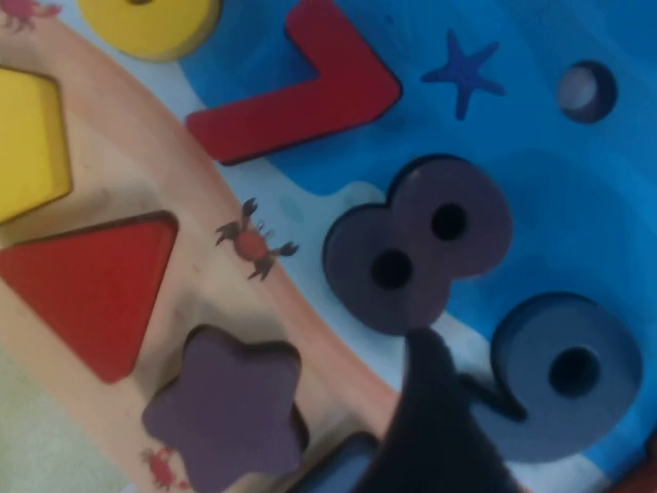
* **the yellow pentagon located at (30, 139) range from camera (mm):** 134
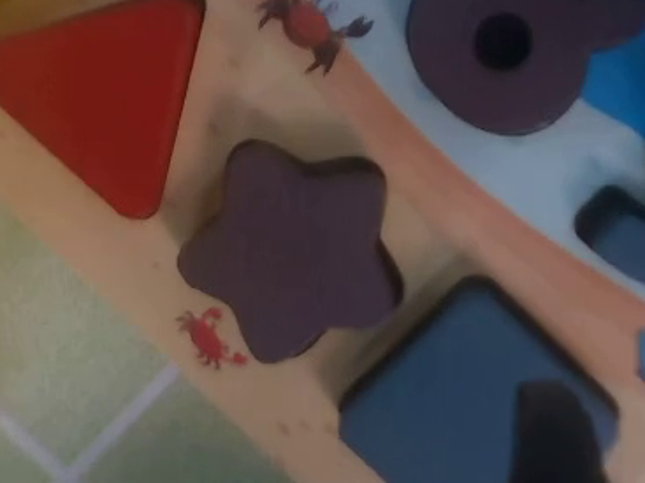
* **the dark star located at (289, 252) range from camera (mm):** 171
